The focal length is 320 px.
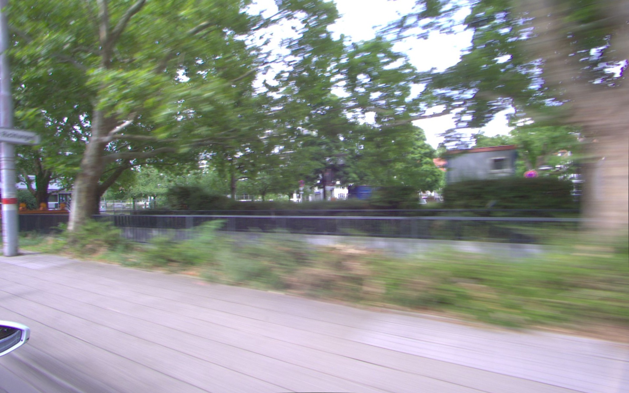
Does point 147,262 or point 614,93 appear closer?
point 614,93

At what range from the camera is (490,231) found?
32.3 ft

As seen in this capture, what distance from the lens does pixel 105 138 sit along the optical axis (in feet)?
29.9

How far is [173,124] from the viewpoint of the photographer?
6.78 metres

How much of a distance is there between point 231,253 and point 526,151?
2386 cm

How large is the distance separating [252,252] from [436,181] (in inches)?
1830

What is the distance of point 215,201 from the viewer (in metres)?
16.3

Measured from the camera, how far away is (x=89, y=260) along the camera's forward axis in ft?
24.2

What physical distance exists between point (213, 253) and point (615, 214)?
5.59m

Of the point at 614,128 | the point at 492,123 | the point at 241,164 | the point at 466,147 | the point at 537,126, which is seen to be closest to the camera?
the point at 614,128

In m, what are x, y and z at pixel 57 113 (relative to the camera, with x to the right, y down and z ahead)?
(-7.44, -2.47, 9.31)

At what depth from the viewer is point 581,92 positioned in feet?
10.9

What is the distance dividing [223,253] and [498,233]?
807cm

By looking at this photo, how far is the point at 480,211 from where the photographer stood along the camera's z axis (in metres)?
9.14

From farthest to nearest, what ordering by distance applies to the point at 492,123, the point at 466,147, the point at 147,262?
the point at 492,123, the point at 466,147, the point at 147,262

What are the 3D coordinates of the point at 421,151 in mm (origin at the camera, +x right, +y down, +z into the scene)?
(15437, -7169, 46759)

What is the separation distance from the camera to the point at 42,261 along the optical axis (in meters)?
7.37

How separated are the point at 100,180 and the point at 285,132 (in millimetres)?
6251

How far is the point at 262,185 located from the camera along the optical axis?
35.9 m

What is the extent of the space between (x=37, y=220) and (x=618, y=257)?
708 inches

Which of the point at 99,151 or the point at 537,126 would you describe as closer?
the point at 537,126

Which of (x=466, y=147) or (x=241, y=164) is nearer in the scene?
(x=466, y=147)

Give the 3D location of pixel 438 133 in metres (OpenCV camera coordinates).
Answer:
(4.54, -2.43, 11.85)
